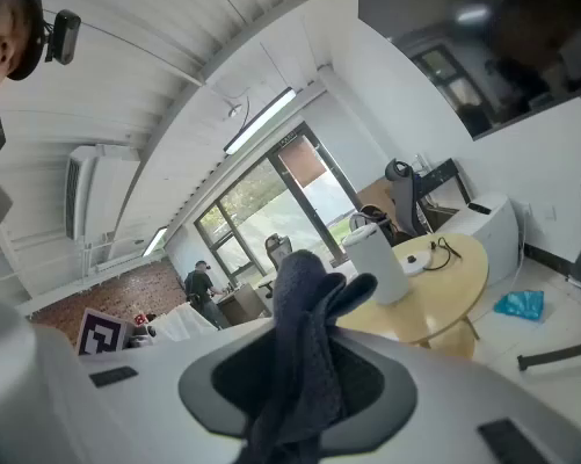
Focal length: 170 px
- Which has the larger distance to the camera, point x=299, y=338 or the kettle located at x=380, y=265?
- The kettle located at x=380, y=265
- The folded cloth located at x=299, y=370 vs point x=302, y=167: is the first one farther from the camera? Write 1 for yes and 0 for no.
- 0
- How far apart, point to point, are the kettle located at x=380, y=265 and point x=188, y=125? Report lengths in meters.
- 2.44 meters
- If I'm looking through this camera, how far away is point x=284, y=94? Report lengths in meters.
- 1.70 meters
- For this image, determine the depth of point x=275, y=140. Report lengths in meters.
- 2.92 meters
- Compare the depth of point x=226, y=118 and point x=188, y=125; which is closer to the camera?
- Point x=188, y=125
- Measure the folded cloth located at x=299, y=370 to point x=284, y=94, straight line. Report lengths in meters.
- 2.32 meters
